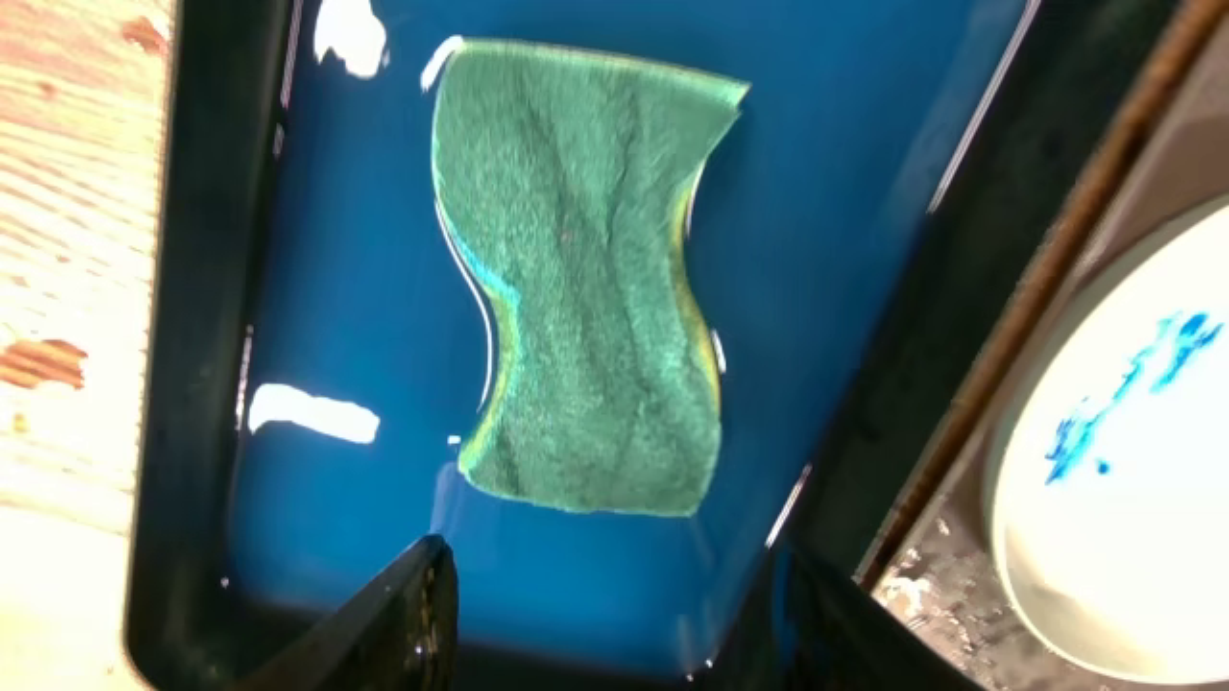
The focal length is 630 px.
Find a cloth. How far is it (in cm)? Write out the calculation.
Position in the image: (586, 288)
Endpoints: (558, 509), (593, 52)
Apparent size = sqrt((593 - 558)^2 + (509 - 52)^2) = 458 px
True size: about 11.5 cm
Distance from the camera = focal length * true size / apparent size = 630 * 11.5 / 458 = 15.8 cm
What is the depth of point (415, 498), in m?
0.201
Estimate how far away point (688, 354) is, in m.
0.158
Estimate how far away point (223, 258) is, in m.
0.156
